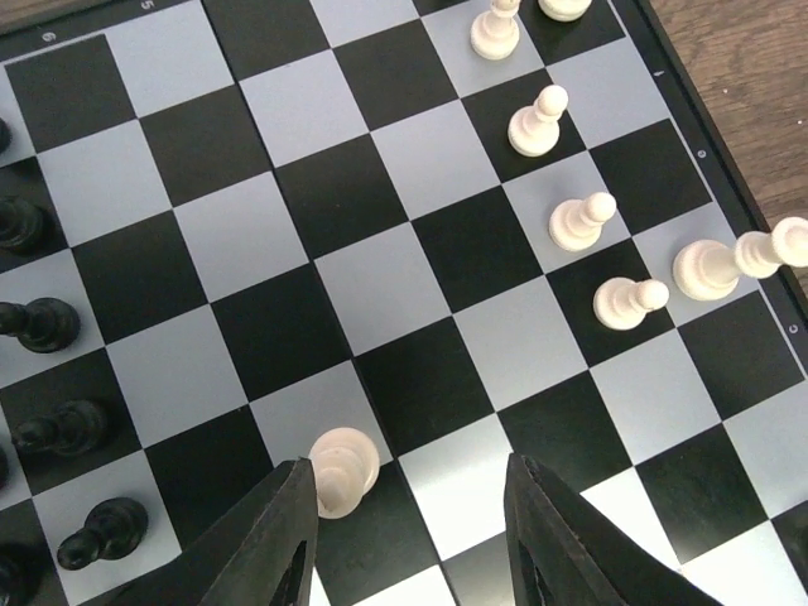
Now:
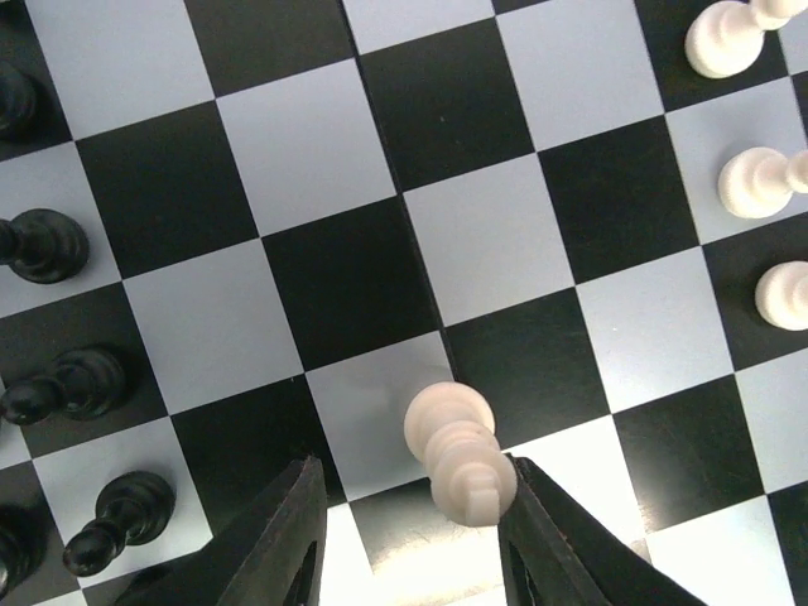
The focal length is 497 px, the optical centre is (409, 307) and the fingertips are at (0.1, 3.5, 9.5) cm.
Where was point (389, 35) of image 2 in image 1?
[295, 153]
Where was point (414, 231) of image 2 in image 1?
[325, 287]
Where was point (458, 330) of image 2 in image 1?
[365, 357]
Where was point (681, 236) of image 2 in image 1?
[528, 270]
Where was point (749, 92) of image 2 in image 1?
[560, 164]
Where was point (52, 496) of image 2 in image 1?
[48, 528]
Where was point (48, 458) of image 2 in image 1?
[45, 495]
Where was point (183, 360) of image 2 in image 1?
[153, 403]
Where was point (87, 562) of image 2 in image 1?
[76, 557]
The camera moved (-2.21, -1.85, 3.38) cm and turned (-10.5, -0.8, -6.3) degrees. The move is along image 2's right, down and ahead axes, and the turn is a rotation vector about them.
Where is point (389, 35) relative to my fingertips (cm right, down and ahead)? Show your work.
Same point in image 1: (295, 153)
Lens distortion: small
With the camera's turn undone = (295, 153) rotated by (10.5, 0.8, 6.3) degrees = (318, 34)
Parallax in x = 318 - 389 = -71 px
Pixels from centre = 318 - 409 = -91 px
Depth = (focal length * move right - pixels from centre * move ahead) / parallax = (497 * (-2.21) - (-91) * 3.38) / (-71) = (-1098.37 - (-307.58)) / (-71) = -790.79 / (-71) = 11.1 cm
Right of the camera = (x - centre x) * depth / focal length = (389 - 409) * 11.1 / 497 = -0.4 cm
Down from the camera = (y - centre y) * depth / focal length = (35 - 307) * 11.1 / 497 = -6.1 cm
Offset = (right, down, depth) - fingertips = (-0.4, -6.1, 11.1) - (0.1, 3.5, 9.5) = (-0.5, -9.6, 1.6) cm
Between the fingers? no
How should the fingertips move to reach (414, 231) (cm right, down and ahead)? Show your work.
Same point in image 1: (325, 287)
Lens distortion: small
With the camera's turn undone = (325, 287) rotated by (10.5, 0.8, 6.3) degrees = (338, 185)
Parallax in x = 338 - 414 = -76 px
Pixels from centre = 338 - 409 = -71 px
Depth = (focal length * move right - pixels from centre * move ahead) / parallax = (497 * (-2.21) - (-71) * 3.38) / (-76) = (-1098.37 - (-239.98)) / (-76) = -858.39 / (-76) = 11.3 cm
Right of the camera = (x - centre x) * depth / focal length = (414 - 409) * 11.3 / 497 = 0.1 cm
Down from the camera = (y - centre y) * depth / focal length = (231 - 307) * 11.3 / 497 = -1.7 cm
Offset = (right, down, depth) - fingertips = (0.1, -1.7, 11.3) - (0.1, 3.5, 9.5) = (0.0, -5.2, 1.8) cm
Between the fingers? no
